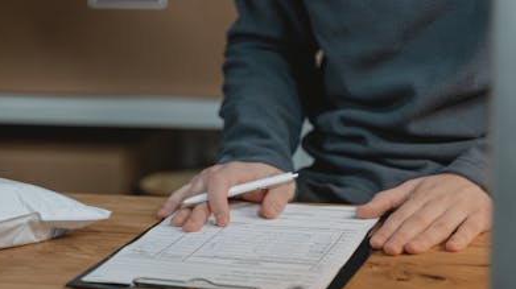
[INFO] deeper of the paper form and the cardboard box at pixel <15, 156>: The cardboard box
[INFO] camera-to-white pen distance: 156 centimeters
[INFO] the sweatshirt sleeve at pixel <474, 165> camera distance: 158 centimeters
[INFO] dist the cardboard box at pixel <15, 156> to the white pen at pixel <244, 188>: 100 centimeters
